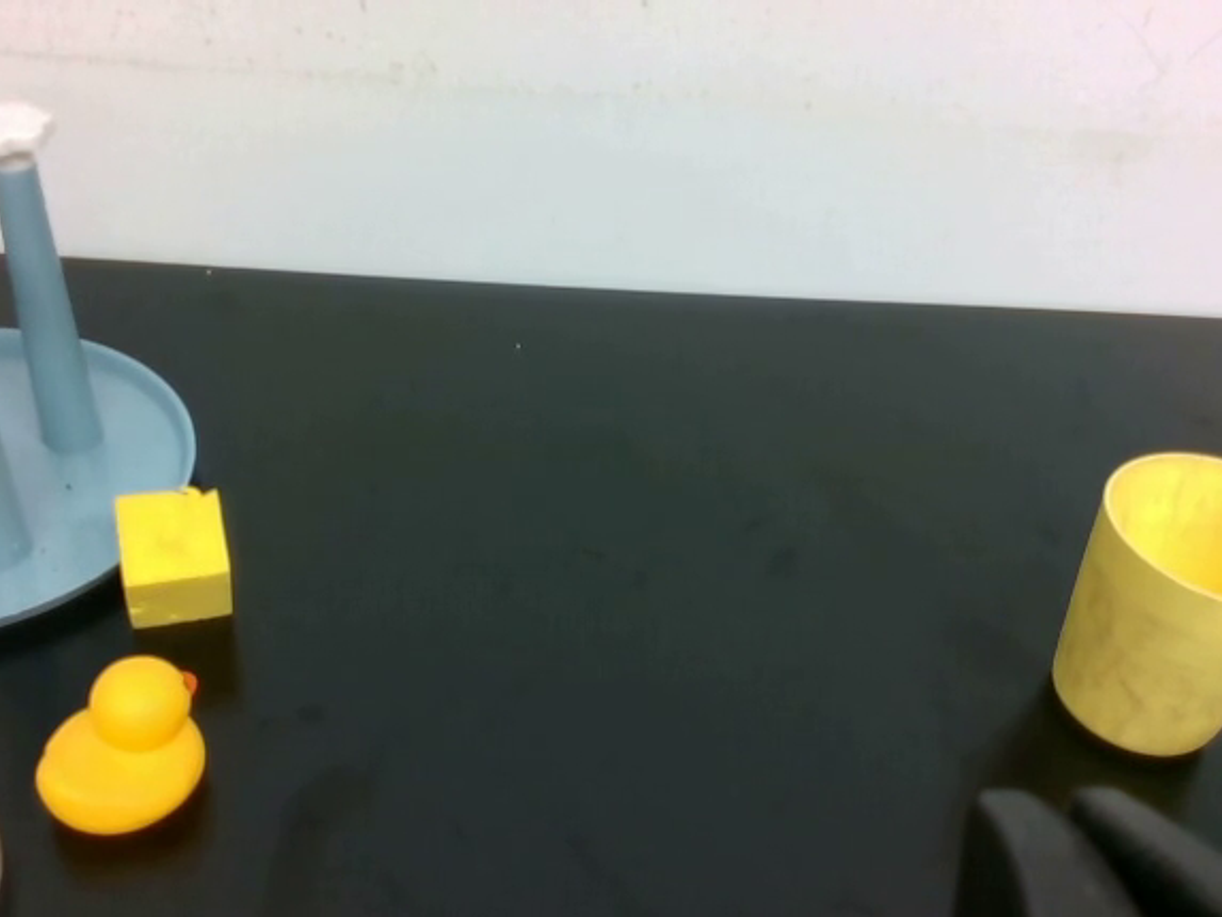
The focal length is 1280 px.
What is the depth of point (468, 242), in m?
0.517
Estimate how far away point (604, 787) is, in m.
0.346
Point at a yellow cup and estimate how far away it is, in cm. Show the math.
Location: (1154, 604)
Endpoints: (1139, 457), (1139, 753)
Apparent size = 753 - 457 = 296 px
Physical size ~ 8.5 cm
Distance from the camera = focal length * physical size / apparent size = 1280 * 8.5 / 296 = 36.8 cm
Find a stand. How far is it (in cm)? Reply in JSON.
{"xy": [101, 427], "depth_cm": 42.6}
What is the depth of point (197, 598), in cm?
36.8
